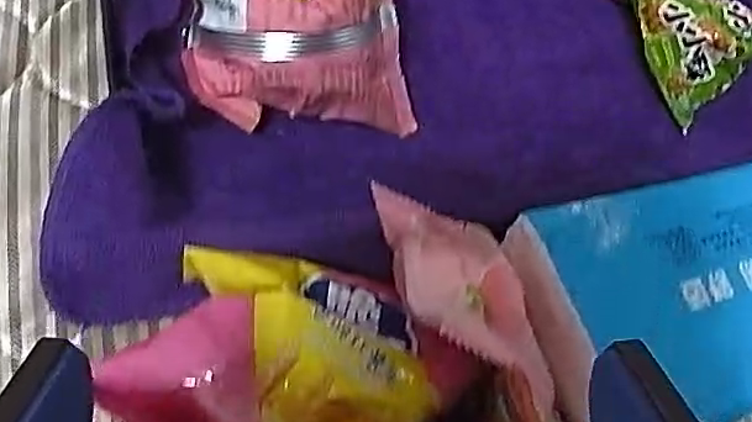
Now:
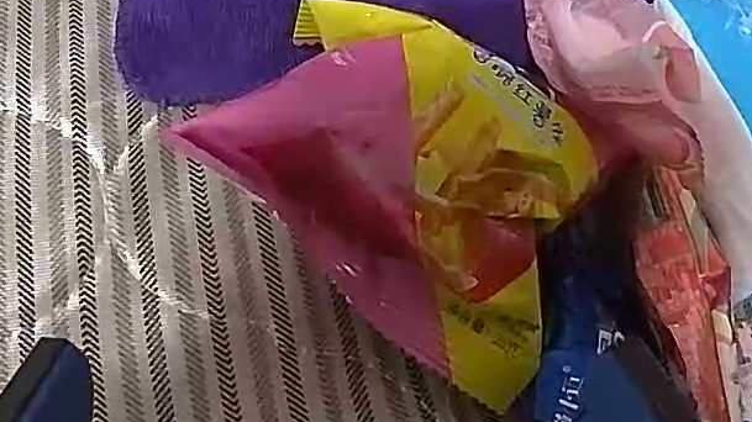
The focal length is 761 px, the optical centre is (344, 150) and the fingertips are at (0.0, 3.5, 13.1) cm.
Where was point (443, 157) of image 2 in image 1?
[283, 407]
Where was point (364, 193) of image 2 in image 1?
out of view
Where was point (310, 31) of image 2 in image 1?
[195, 274]
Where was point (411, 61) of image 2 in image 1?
[257, 326]
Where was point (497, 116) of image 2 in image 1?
[329, 370]
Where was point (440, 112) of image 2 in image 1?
[279, 371]
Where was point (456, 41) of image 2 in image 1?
[299, 300]
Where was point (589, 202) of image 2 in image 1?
[437, 420]
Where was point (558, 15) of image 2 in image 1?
[408, 254]
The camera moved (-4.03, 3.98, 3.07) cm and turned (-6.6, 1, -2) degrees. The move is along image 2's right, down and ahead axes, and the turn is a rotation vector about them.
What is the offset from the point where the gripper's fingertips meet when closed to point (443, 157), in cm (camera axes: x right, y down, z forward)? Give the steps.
Match in image 1: (283, 407)
Lens distortion: small
Corrected for the turn = (283, 407) rotated by (6.6, -1, 2) degrees = (265, 311)
Shift in x = 265 - 443 = -178 px
Pixels from centre = 265 - 344 = -79 px
Depth = (focal length * move right - pixels from centre * move ahead) / shift = (761 * (-4.03) - (-79) * 3.07) / (-178) = (-3066.83 - (-242.53)) / (-178) = -2824.3 / (-178) = 15.9 cm
Right of the camera = (x - centre x) * depth / focal length = (443 - 344) * 15.9 / 761 = 2.1 cm
Down from the camera = (y - centre y) * depth / focal length = (157 - 150) * 15.9 / 761 = 0.1 cm
From the fingertips = (right, down, depth) - fingertips = (2.1, 0.1, 15.9) - (0.0, 3.5, 13.1) = (2.1, -3.4, 2.8) cm
Between the fingers? no
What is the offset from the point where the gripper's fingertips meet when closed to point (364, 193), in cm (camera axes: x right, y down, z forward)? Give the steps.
Match in image 1: out of view, so can't triangulate
Depth by eye ~ 15.8 cm
Right of the camera = (x - centre x) * depth / focal length = (364 - 344) * 15.8 / 761 = 0.4 cm
Down from the camera = (y - centre y) * depth / focal length = (193 - 150) * 15.8 / 761 = 0.9 cm
From the fingertips = (right, down, depth) - fingertips = (0.4, 0.9, 15.8) - (0.0, 3.5, 13.1) = (0.4, -2.6, 2.7) cm
Between the fingers? no
